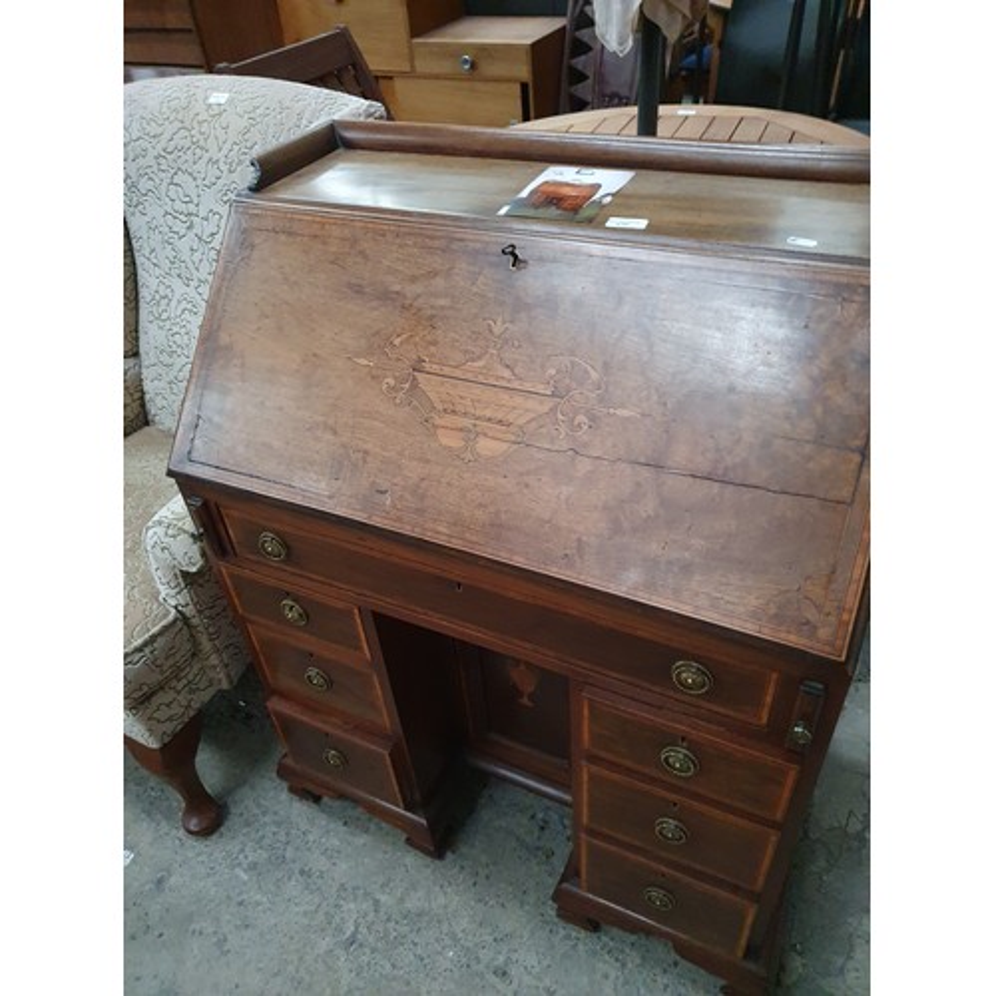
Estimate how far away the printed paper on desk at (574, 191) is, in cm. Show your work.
Opposite edges: (498, 213), (633, 173)
Real span ≈ 18.9 cm
Apparent span = sqrt((633 - 498)^2 + (213 - 173)^2) = 141 px
Focal length ≈ 750 px
Distance = focal length * real span / apparent span = 750 * 18.9 / 141 = 100.5 cm
